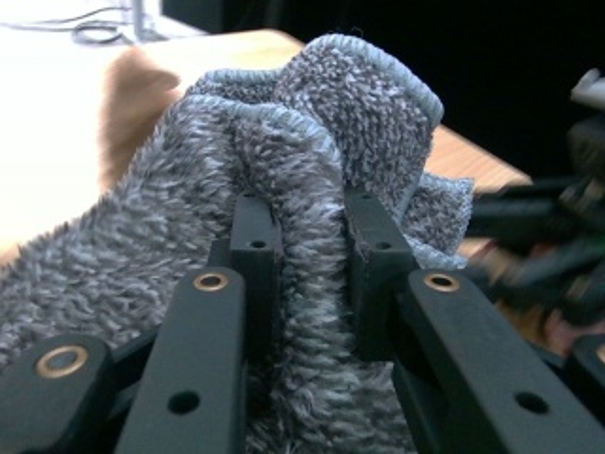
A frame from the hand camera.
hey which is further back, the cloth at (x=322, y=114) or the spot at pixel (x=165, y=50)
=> The spot at pixel (x=165, y=50) is deeper.
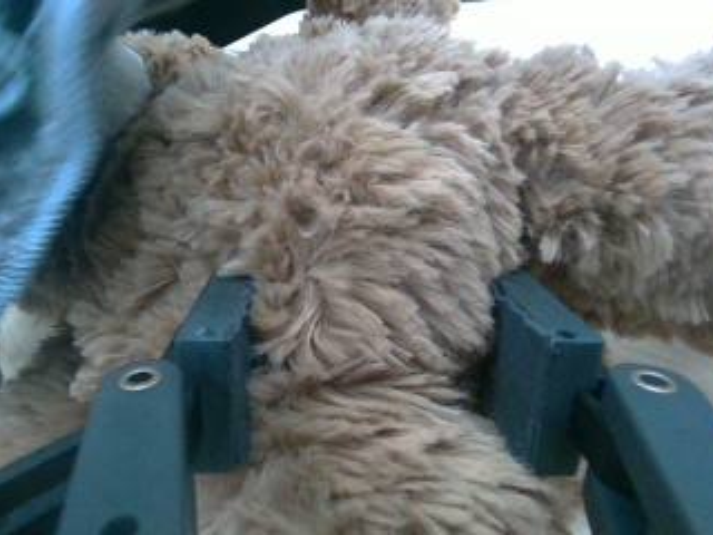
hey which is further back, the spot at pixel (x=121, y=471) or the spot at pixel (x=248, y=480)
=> The spot at pixel (x=248, y=480) is deeper.
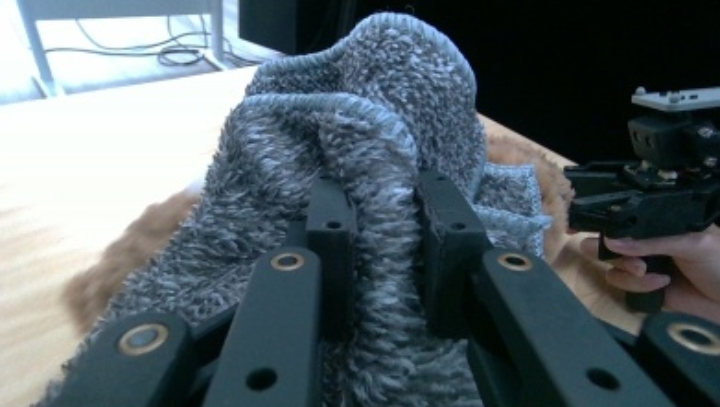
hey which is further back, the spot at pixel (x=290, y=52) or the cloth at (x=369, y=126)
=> The spot at pixel (x=290, y=52) is deeper.
